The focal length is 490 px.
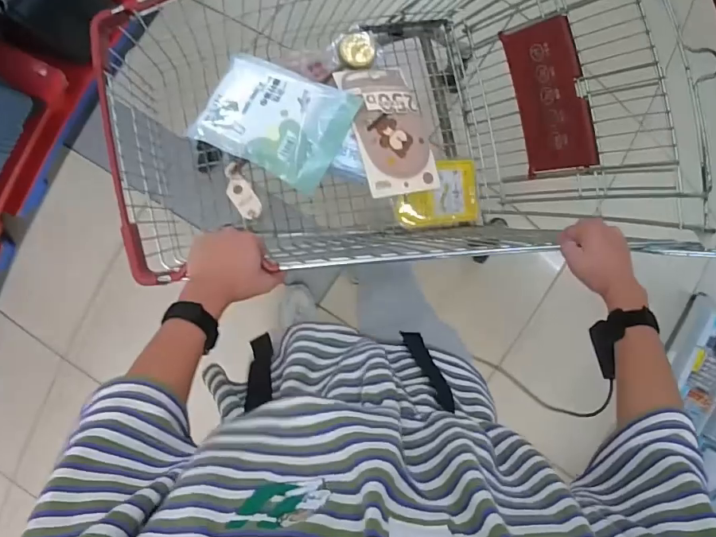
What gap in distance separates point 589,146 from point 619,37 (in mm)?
195

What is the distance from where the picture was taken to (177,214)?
2.919 ft

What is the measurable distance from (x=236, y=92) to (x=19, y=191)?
785mm

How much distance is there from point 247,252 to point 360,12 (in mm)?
549

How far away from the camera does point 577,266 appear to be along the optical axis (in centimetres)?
55.2

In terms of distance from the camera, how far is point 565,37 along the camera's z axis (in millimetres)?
701

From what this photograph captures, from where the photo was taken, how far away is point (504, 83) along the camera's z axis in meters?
0.853

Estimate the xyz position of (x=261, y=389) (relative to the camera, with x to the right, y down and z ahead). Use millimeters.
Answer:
(-116, 146, 570)

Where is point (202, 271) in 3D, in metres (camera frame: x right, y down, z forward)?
(-0.175, 0.001, 0.532)

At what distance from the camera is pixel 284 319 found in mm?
1363

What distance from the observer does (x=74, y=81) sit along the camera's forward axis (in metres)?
1.086

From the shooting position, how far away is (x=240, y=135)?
84.0 cm

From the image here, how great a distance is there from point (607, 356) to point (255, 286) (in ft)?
1.366

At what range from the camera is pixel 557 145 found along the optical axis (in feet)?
2.565

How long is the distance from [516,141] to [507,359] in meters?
0.867

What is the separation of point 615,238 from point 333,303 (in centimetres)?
98.3

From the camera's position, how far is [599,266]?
1.775ft

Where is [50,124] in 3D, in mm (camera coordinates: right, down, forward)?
(-802, -418, 1085)
